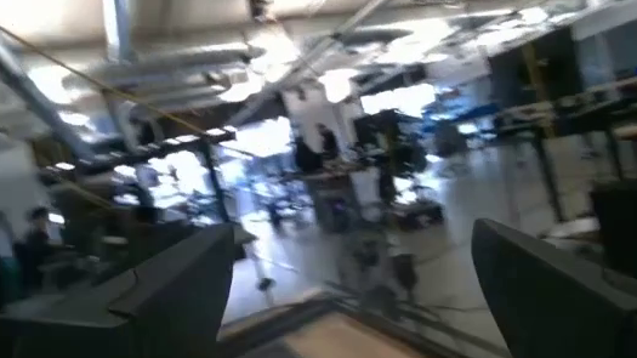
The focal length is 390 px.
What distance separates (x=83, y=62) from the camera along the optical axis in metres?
4.06

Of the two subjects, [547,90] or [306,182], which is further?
[306,182]

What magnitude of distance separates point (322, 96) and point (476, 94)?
1.93 metres

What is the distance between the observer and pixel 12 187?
4.19 meters

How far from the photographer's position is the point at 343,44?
16.426ft

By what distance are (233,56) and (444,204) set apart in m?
3.14

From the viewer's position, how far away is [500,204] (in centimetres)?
461.2

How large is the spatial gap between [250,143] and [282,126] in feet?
1.58

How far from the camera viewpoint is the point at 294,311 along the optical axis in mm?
862

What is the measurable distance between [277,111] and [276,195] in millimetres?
1133

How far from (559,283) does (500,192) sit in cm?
507.8

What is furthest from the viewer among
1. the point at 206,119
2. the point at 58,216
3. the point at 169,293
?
the point at 206,119

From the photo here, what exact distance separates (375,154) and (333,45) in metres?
1.50

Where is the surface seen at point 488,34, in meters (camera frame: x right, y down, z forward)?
(2.069, -1.760, 4.719)

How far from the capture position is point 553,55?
8.711 ft

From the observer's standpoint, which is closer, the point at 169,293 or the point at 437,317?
the point at 169,293

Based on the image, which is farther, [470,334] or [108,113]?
[108,113]

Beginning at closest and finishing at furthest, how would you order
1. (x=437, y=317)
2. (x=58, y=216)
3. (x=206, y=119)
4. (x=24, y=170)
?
1. (x=437, y=317)
2. (x=58, y=216)
3. (x=24, y=170)
4. (x=206, y=119)

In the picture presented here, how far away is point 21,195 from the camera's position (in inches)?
166.07

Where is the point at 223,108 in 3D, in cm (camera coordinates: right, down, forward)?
(-127.1, -95.0, 528.7)

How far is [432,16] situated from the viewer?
4824mm

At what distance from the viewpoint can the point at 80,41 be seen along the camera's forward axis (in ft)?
13.31

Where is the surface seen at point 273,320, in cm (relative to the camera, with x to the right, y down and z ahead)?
(-9.5, 30.1, 84.5)
